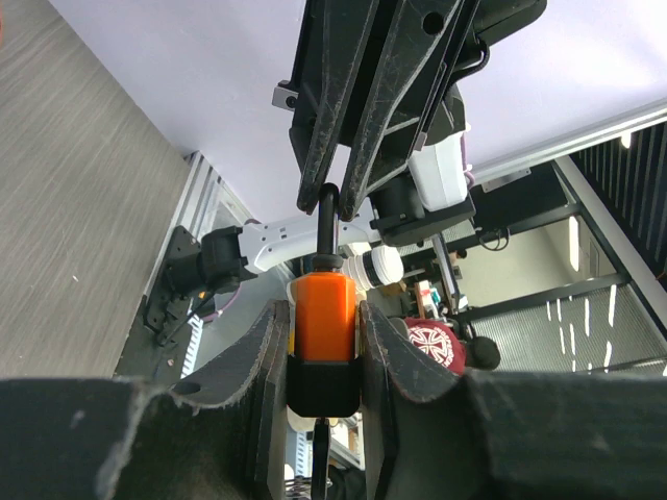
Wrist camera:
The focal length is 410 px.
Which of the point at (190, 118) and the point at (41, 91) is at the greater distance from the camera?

The point at (190, 118).

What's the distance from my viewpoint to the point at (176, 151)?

Approximately 77.2 centimeters.

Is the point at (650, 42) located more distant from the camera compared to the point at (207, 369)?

Yes.

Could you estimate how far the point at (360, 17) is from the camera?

Approximately 13.9 centimeters.

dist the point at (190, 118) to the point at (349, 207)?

Approximately 74.8 centimeters.

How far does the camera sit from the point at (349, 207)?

Approximately 13.8 centimeters.

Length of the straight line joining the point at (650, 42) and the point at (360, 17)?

Approximately 81.8 centimeters.

